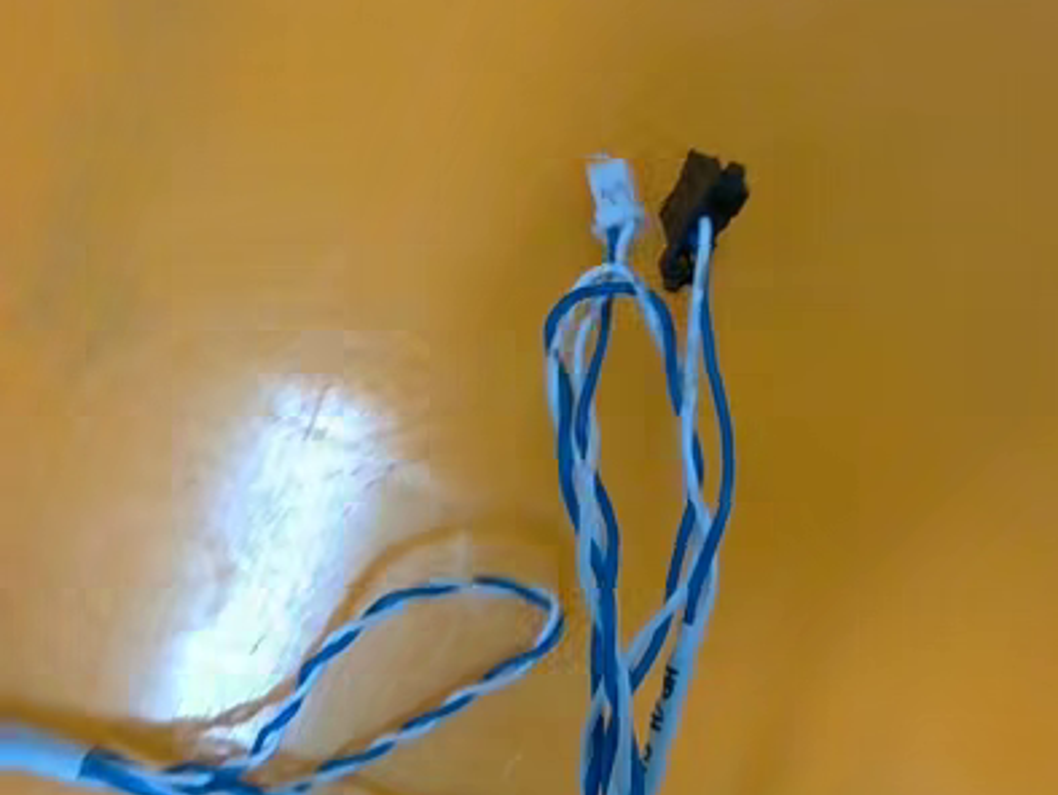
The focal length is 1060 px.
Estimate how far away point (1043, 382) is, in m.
0.128
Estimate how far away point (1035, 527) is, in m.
0.135
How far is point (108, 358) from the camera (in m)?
0.130
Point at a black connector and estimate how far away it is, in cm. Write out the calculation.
Location: (699, 186)
Edge pixels: (664, 284), (724, 164)
Size in the image = sqrt((724 - 664)^2 + (284 - 164)^2) = 134 px
True size ≈ 1.5 cm
Distance = focal length * true size / size in the image = 1060 * 1.5 / 134 = 11.9 cm
